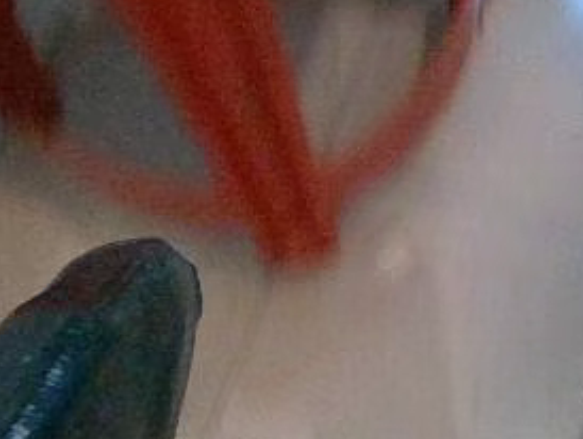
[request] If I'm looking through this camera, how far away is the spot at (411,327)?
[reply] It's 69.4 centimeters away.
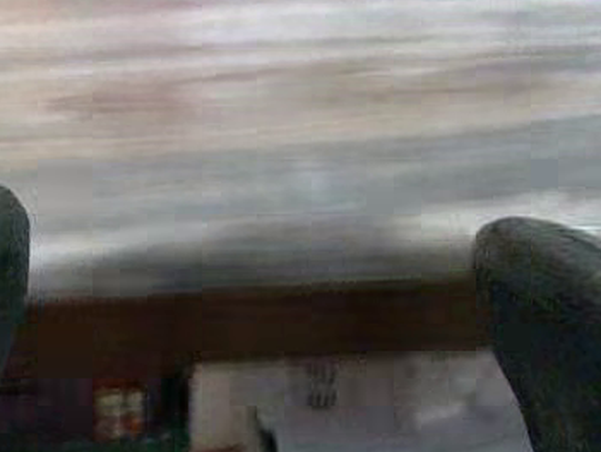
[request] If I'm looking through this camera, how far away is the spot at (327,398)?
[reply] It's 76.4 centimeters away.
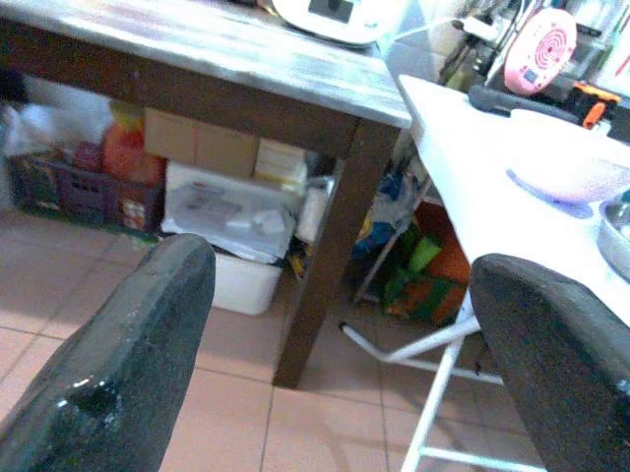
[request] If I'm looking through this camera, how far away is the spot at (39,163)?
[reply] It's 106.8 centimeters away.
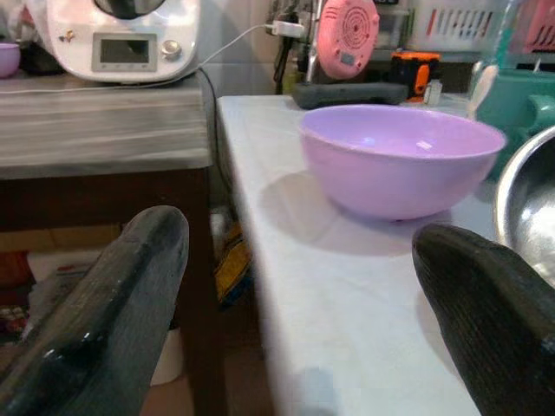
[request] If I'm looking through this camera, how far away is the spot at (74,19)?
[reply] It's 66.1 centimeters away.
